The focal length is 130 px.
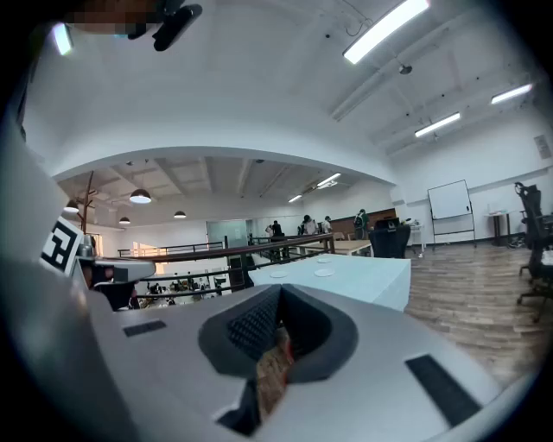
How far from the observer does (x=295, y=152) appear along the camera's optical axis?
175.5 centimetres

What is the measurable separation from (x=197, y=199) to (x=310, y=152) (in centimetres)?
613.4

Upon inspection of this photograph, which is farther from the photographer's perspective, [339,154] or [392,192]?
[392,192]

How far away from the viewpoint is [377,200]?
437.0 cm

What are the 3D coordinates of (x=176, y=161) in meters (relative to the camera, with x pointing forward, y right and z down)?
(3.311, -3.389, -1.870)

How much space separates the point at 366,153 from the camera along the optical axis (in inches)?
107.90

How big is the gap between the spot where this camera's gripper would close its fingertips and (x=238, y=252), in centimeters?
130.9

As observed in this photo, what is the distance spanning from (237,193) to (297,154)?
5.534 m

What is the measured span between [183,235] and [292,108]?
690.1 centimetres

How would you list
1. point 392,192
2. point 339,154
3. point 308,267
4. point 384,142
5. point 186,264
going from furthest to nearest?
point 186,264 → point 392,192 → point 384,142 → point 339,154 → point 308,267

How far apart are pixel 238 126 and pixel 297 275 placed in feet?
6.130

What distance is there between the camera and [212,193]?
6.139m

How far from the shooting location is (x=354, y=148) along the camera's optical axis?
251.4 cm

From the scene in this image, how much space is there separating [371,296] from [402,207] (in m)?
4.776

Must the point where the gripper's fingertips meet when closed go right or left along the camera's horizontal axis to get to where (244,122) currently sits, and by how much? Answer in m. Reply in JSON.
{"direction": "left", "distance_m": 0.509}

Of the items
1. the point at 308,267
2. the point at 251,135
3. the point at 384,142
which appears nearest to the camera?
the point at 308,267

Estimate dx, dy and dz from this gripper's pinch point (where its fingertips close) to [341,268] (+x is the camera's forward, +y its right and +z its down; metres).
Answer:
(0.851, 0.487, 0.343)

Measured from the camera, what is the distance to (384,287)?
1.682 ft

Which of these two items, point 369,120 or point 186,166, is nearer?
point 369,120

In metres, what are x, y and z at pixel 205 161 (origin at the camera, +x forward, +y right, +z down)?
(3.649, -2.482, -1.878)

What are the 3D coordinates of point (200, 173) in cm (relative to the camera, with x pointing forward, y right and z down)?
(435.7, -314.5, -179.8)

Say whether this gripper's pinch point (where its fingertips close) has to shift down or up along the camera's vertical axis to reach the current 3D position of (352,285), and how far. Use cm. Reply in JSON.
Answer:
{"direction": "down", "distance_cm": 32.0}

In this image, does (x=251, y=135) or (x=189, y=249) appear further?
(x=189, y=249)

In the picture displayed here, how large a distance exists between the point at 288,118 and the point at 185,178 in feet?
15.617

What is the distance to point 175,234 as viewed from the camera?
213.90 inches

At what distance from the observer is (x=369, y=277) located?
0.684m

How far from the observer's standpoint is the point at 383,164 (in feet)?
10.237
